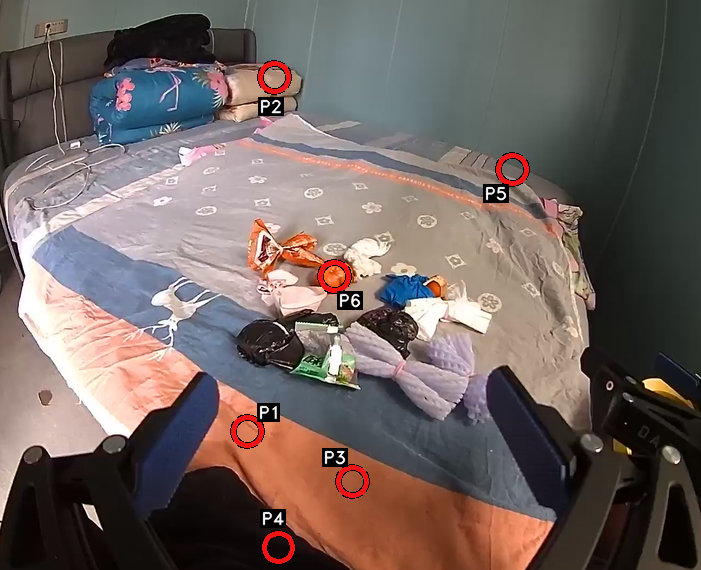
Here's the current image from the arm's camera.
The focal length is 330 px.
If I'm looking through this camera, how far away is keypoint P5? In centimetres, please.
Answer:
146.1
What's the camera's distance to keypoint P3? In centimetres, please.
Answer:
26.6
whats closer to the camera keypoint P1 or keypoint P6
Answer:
keypoint P1
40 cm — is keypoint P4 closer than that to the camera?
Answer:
yep
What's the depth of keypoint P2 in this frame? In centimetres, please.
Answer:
168.2
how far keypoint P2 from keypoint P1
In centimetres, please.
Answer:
199.4
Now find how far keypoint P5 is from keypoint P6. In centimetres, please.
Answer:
139.8
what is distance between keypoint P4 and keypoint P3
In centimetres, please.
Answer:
9.8
